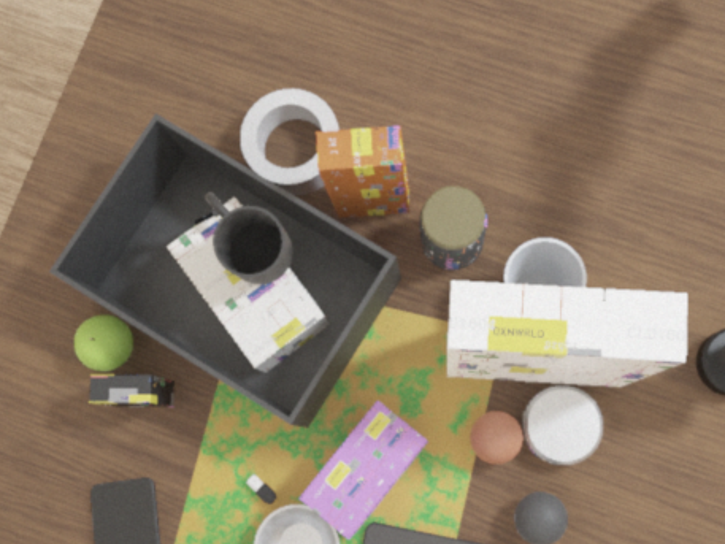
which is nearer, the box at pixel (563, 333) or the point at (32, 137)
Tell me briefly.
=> The box at pixel (563, 333) sits closer.
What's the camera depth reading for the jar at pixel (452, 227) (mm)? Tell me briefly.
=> Maybe 958 mm.
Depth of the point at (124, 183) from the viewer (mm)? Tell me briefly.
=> It's roughly 1009 mm from the lens.
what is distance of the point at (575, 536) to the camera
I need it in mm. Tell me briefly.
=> It's roughly 993 mm from the lens.
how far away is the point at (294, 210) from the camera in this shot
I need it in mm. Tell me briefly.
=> 1020 mm or so.
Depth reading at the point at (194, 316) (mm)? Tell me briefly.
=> Somewhere near 1074 mm.
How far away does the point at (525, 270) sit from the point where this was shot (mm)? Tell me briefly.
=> Estimated at 1037 mm.
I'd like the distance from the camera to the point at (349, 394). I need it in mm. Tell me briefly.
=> 1044 mm.
